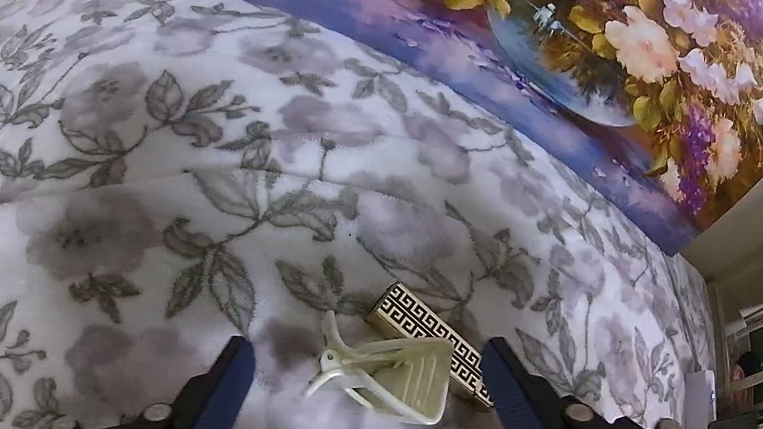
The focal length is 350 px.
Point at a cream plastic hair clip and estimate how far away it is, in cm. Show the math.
Location: (399, 378)
Edge pixels: (321, 355), (448, 386)
Size in pixels = sqrt((448 - 321)^2 + (386 - 355)^2) = 131 px
True size: about 4.6 cm
Distance = focal length * true size / size in pixels = 350 * 4.6 / 131 = 12.3 cm
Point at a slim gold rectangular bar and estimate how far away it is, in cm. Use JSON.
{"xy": [399, 316], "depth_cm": 15.6}
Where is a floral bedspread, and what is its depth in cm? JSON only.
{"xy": [151, 166], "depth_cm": 15.8}
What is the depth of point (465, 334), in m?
0.18
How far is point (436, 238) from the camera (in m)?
0.19
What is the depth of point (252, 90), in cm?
20.1
